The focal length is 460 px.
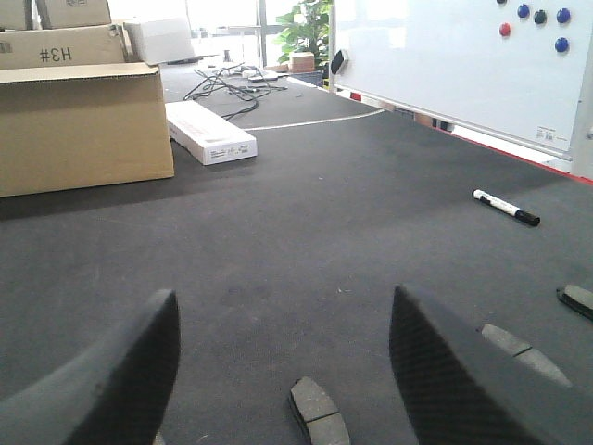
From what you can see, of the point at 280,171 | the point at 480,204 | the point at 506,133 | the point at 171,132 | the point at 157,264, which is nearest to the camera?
the point at 157,264

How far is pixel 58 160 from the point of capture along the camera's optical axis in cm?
93.3

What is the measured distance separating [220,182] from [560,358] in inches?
27.10

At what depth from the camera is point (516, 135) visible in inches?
43.57

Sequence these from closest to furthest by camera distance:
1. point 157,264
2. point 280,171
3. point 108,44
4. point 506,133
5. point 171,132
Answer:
point 157,264
point 108,44
point 280,171
point 506,133
point 171,132

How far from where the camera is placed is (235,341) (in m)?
0.52

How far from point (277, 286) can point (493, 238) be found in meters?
0.35

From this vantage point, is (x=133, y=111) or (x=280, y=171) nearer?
(x=133, y=111)

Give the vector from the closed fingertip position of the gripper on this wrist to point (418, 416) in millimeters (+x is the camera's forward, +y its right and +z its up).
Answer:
(-16, 30, -18)

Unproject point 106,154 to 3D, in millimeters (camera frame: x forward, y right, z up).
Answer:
(954, -368, 102)

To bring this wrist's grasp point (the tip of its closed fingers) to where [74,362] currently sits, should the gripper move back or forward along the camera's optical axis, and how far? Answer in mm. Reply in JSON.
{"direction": "back", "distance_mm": 39}

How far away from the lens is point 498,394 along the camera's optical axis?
71 mm

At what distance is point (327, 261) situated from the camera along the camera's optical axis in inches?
26.26

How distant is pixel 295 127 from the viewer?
1.40 meters

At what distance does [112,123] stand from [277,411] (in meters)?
0.70

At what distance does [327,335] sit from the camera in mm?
521

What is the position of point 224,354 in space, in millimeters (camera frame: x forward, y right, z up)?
(499, -64, -163)

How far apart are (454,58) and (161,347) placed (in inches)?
52.00

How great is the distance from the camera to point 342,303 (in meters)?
0.57

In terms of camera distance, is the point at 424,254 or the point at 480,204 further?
the point at 480,204

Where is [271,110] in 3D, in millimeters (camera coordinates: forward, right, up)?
(1630, -48, 331)

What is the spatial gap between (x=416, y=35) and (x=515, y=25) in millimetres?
378

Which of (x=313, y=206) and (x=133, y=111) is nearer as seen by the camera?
(x=313, y=206)

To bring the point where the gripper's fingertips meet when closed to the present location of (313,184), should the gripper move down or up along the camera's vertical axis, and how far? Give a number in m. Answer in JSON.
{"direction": "up", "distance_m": 0.072}

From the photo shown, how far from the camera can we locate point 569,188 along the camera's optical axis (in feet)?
2.90

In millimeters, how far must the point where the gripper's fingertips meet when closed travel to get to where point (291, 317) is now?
444

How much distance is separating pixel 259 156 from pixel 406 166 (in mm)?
354
